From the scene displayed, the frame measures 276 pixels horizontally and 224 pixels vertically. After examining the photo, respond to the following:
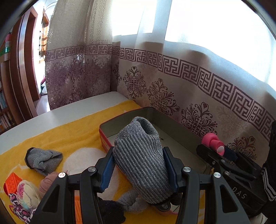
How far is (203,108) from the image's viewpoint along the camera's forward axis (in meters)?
0.212

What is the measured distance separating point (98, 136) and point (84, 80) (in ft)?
1.164

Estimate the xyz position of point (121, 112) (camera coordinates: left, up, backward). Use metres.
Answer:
(0.067, 0.032, -0.382)

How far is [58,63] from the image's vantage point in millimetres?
308

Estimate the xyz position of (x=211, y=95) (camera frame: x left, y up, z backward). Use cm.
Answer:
(-15.3, 5.5, -18.2)

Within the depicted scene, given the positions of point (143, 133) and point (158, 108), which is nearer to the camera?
point (143, 133)

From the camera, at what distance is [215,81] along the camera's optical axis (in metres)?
0.162

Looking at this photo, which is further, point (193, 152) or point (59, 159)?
point (193, 152)

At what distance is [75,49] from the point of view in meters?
0.371

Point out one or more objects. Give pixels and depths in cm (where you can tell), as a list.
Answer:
- tan roll (49, 181)
- pink roller (213, 141): 12.1 cm
- patterned curtain (190, 86): 24.4 cm
- grey striped sock (141, 155): 9.6 cm
- open tin box (110, 124): 26.5 cm
- yellow towel (68, 130): 28.4 cm

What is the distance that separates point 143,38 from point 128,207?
45.1cm

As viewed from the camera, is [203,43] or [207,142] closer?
[207,142]

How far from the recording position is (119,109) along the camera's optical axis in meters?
0.399

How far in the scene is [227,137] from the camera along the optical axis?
0.180 metres

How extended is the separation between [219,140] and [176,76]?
19.9 centimetres

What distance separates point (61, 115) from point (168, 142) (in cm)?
40.7

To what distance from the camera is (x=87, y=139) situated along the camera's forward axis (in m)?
0.267

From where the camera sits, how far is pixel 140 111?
0.321 m
